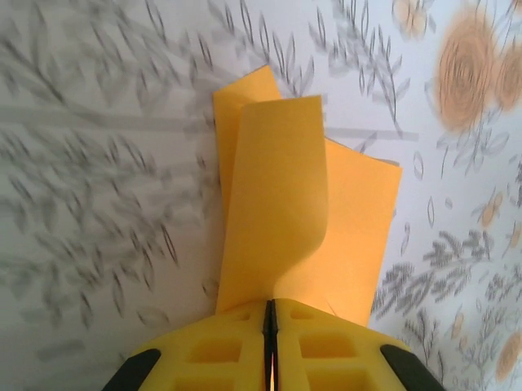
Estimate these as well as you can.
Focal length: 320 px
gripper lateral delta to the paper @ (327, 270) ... Right by 1.9 cm
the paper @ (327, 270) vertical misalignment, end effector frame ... Up by 0.4 cm
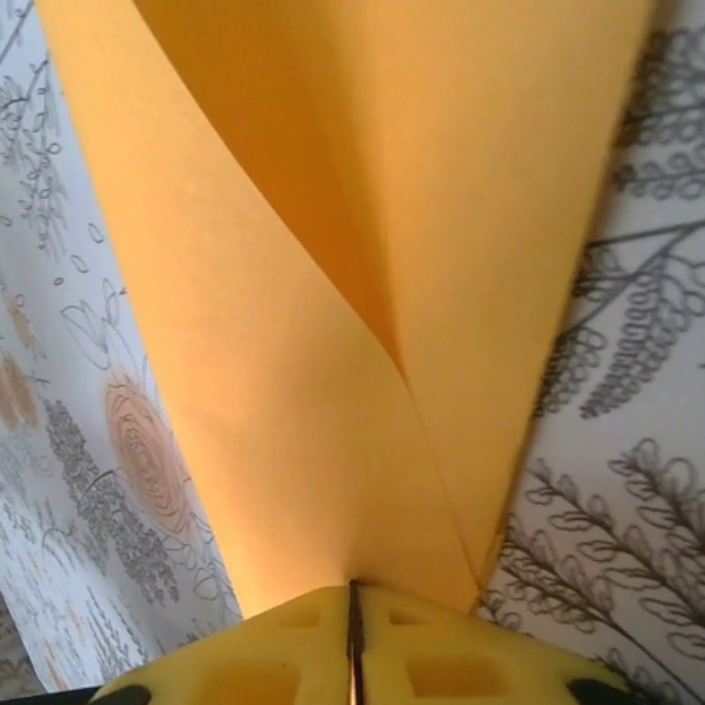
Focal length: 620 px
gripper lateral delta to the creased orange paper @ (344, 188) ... Left by 0.2 cm
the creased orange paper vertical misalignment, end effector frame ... Up by 6.2 cm
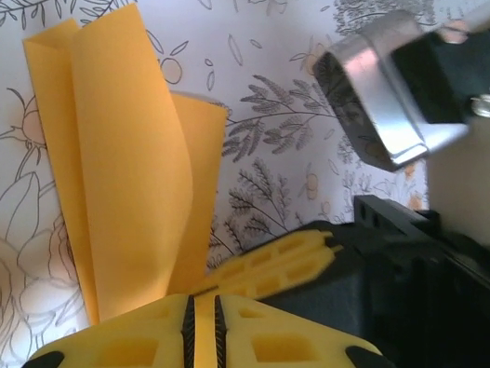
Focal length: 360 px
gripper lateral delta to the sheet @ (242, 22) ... Right by 1.6 cm
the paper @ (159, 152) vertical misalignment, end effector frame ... Up by 2.7 cm
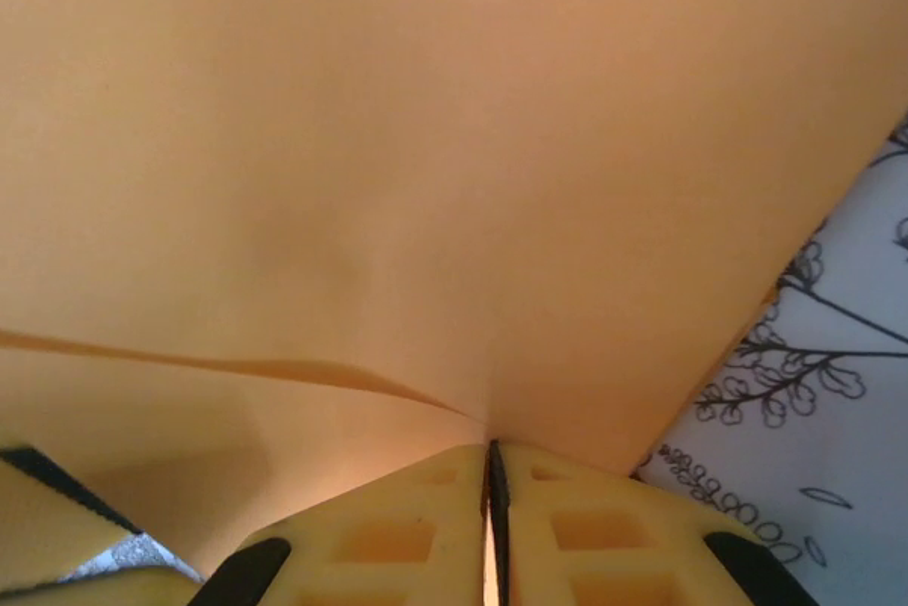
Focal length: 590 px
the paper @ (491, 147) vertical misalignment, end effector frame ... Up by 5.2 cm
